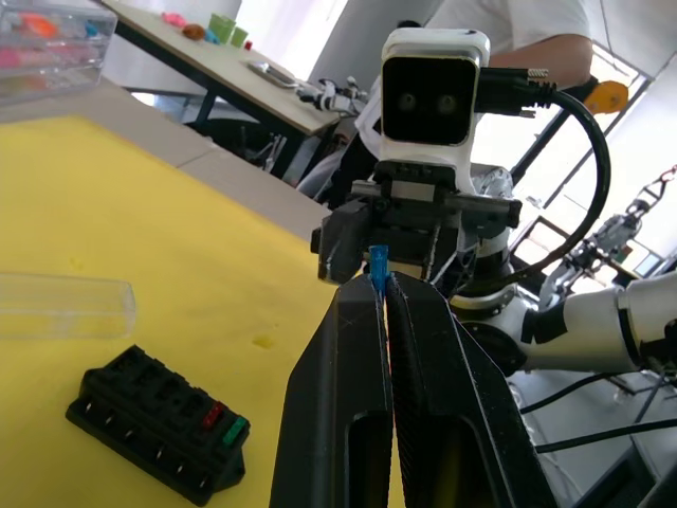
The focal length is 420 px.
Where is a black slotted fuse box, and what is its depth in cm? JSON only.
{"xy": [160, 422], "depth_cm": 21.6}
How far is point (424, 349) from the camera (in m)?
0.066
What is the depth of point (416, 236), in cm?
19.9
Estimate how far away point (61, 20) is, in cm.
52.5
